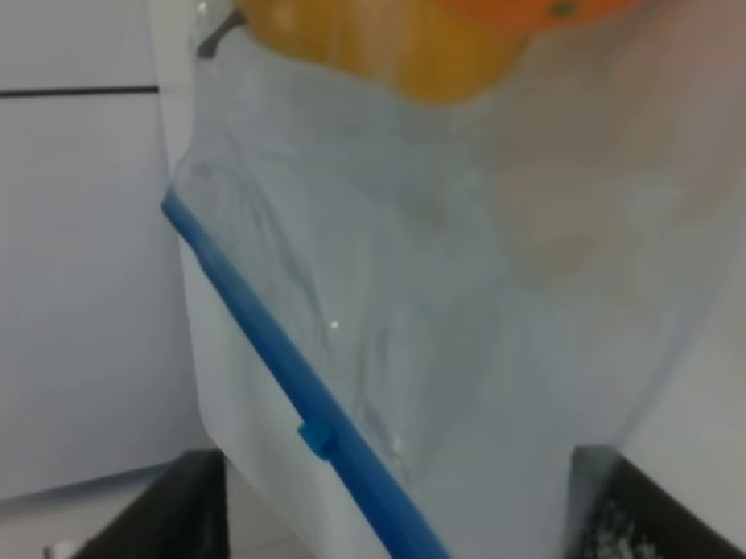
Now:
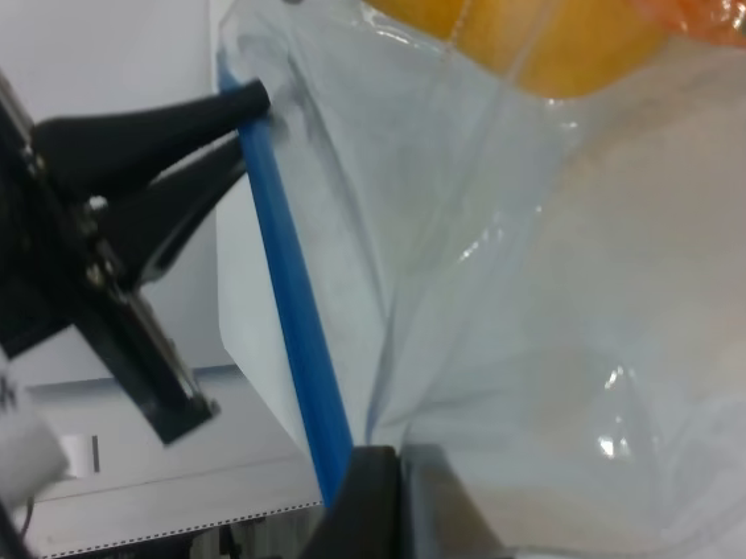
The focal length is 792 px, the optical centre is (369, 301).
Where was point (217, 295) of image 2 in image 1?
[196, 385]
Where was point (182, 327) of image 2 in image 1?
[165, 420]
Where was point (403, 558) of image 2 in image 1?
on the gripper
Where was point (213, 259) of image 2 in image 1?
[188, 351]
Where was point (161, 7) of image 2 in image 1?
[117, 122]
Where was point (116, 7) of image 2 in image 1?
[74, 127]
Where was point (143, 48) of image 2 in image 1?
[103, 161]
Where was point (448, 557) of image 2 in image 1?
on the gripper
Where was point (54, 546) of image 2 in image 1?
out of view
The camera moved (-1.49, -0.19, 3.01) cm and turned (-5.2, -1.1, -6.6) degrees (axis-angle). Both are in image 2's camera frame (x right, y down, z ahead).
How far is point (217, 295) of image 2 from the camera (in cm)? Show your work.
Same point in image 1: (196, 385)
Lens distortion: small
Without the rotation = (196, 385) rotated by (5.2, 1.1, 6.6) degrees = (208, 293)
Parallax in x = 208 - 217 = -9 px, too small to triangulate
Depth ≈ 80.1 cm
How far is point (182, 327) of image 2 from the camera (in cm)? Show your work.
Same point in image 1: (165, 420)
Lens distortion: small
Without the rotation = (165, 420) rotated by (5.2, 1.1, 6.6) degrees = (175, 324)
Parallax in x = 175 - 182 = -7 px, too small to triangulate
Depth ≈ 79.8 cm
